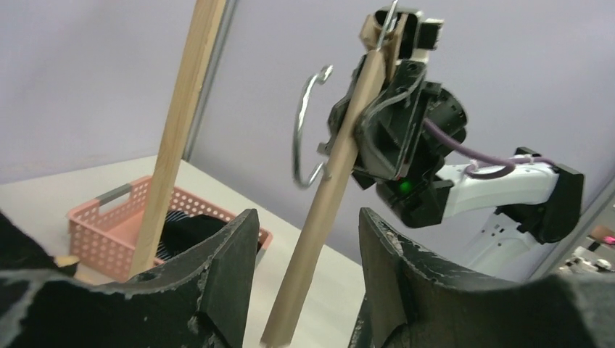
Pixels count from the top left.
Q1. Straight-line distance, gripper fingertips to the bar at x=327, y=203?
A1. That's about 41 millimetres.

